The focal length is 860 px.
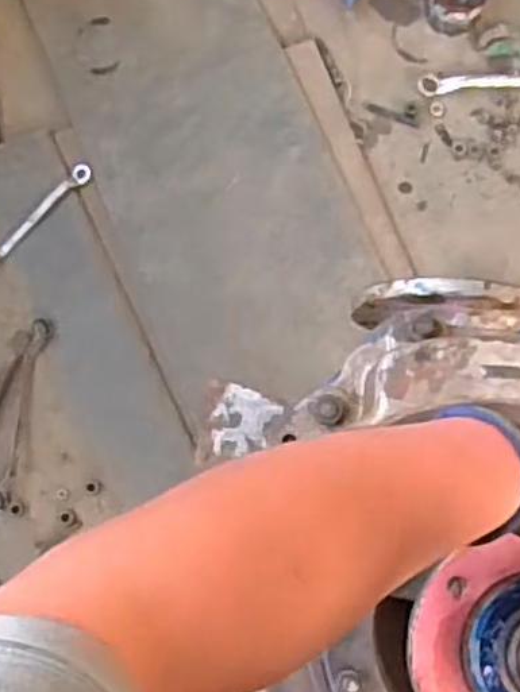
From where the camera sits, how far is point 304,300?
57.53 inches

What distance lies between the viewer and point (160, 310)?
4.731 feet

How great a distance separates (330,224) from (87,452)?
556mm

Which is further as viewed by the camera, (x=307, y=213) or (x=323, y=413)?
(x=307, y=213)

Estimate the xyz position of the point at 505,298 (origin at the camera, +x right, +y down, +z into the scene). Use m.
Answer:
(0.232, -0.043, 0.839)

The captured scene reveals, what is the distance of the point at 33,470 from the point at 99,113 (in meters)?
0.629

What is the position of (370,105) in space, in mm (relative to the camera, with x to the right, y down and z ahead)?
(189, -409, 1550)

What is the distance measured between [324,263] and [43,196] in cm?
49.3

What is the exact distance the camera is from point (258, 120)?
151.6cm

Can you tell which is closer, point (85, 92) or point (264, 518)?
point (264, 518)

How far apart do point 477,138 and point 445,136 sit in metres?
0.054

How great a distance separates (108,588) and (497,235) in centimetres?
131.1

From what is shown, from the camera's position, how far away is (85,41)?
1.581 meters

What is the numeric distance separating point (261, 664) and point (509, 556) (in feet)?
0.864

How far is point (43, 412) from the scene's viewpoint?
1390 millimetres

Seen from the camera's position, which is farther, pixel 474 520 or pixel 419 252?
pixel 419 252

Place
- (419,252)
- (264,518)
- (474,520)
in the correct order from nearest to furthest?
(264,518) < (474,520) < (419,252)

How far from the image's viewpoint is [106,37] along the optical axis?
158.3 cm

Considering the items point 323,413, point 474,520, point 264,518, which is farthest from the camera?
point 323,413

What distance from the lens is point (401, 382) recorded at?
66.2 centimetres

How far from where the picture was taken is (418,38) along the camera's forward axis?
1579 millimetres

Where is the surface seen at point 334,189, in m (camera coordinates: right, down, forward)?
(0.123, -0.260, 1.494)

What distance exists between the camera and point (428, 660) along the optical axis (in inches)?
19.89
